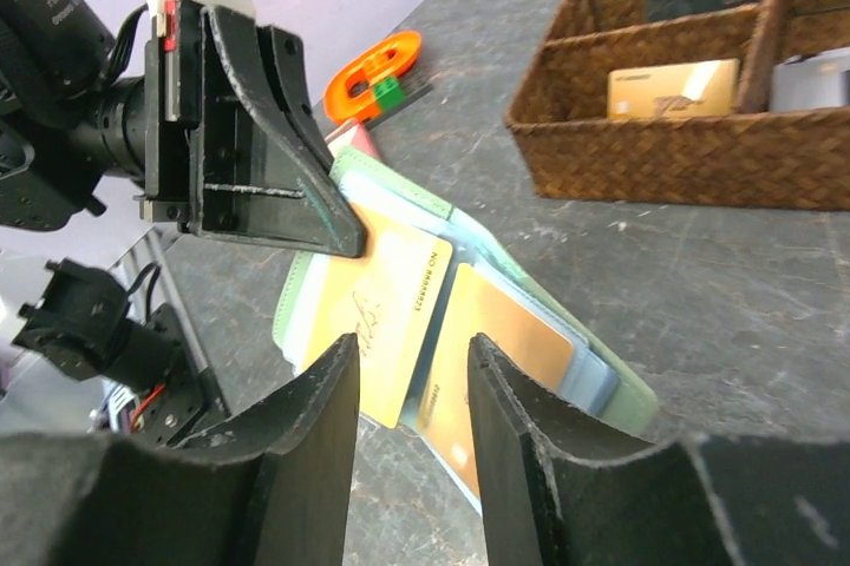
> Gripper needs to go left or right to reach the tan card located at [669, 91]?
For the tan card located at [669, 91], it's right.
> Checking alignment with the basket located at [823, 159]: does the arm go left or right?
Right.
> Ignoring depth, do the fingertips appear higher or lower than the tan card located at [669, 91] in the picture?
In the picture, the fingertips appear lower than the tan card located at [669, 91].
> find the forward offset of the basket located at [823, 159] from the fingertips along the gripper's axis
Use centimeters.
Still 14.5 centimeters.
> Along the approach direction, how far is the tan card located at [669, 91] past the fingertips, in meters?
Estimated 0.264 meters.
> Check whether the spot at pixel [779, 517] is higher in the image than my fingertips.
No.
